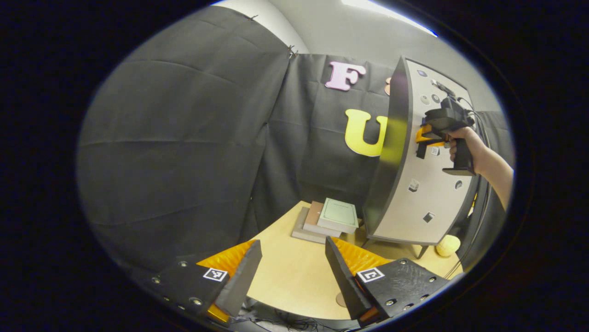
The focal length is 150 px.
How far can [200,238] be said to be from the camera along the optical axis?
0.67 metres

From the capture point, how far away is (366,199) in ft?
2.29

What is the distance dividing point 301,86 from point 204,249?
4.710ft

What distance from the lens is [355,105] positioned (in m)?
0.84

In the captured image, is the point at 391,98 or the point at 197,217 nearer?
the point at 391,98

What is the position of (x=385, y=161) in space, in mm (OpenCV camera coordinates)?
(402, -39, 555)

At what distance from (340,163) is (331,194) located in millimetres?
243

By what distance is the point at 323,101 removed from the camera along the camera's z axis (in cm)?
89.4

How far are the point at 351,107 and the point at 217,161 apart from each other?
909 mm

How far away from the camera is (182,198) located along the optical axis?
0.56 meters

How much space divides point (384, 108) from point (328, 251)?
3.424ft

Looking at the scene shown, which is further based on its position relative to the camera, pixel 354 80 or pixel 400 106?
pixel 354 80

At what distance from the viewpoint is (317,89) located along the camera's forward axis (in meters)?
0.90

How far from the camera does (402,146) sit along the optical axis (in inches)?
14.72

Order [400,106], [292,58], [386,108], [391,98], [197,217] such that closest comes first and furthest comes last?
[400,106] → [391,98] → [197,217] → [386,108] → [292,58]

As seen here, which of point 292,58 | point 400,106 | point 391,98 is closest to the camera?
point 400,106

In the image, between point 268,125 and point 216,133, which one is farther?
point 268,125

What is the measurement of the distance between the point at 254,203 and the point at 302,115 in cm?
80.4

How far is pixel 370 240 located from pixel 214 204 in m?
0.81

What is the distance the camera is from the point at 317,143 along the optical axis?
920mm

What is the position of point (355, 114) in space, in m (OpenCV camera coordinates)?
(0.402, -0.404, 0.837)

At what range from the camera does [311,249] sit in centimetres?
50.1

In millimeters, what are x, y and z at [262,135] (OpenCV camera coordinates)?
(-205, -254, 943)
